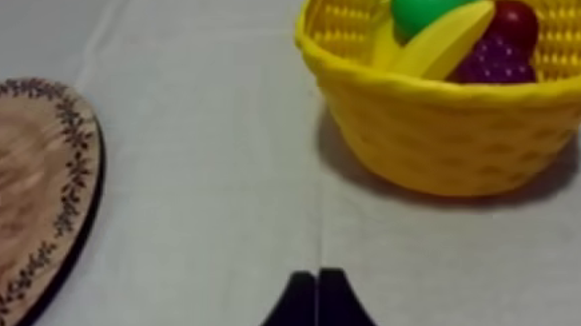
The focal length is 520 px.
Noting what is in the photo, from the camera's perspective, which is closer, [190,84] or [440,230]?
[440,230]

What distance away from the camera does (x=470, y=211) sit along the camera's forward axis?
1.003ft

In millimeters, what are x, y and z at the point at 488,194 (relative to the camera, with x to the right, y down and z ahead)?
(119, 19, 298)

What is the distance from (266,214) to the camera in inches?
12.91

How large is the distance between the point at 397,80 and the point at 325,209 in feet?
0.37

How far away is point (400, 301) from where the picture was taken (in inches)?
10.85

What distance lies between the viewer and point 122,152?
38.4 cm

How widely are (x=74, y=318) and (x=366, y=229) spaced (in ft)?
0.63

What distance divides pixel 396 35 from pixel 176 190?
0.695ft

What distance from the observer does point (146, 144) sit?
385 millimetres

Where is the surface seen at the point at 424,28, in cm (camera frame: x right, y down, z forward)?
(10.0, -10.2, 37.5)

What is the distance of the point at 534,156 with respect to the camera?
0.27 metres

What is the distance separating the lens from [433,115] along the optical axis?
0.800ft

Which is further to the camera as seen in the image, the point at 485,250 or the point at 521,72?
the point at 521,72

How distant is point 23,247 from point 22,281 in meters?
0.03

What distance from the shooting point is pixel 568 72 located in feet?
1.01

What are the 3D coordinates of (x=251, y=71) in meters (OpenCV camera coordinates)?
(-0.032, -0.075, 0.420)

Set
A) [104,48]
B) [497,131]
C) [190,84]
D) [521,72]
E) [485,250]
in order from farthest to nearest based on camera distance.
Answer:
[104,48] → [190,84] → [521,72] → [485,250] → [497,131]

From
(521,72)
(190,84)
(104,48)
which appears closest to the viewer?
(521,72)

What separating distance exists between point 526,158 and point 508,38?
0.12 m

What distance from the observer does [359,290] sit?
0.930ft

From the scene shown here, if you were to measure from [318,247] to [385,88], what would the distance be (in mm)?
111

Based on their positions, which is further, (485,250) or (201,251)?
(201,251)
